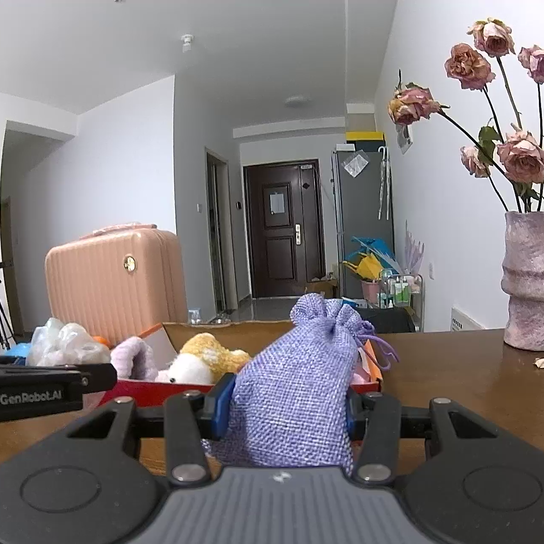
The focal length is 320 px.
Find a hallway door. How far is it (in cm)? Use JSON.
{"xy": [282, 228], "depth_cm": 473.3}
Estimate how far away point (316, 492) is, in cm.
5.1
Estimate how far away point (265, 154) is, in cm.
442.3
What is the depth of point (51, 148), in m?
2.697
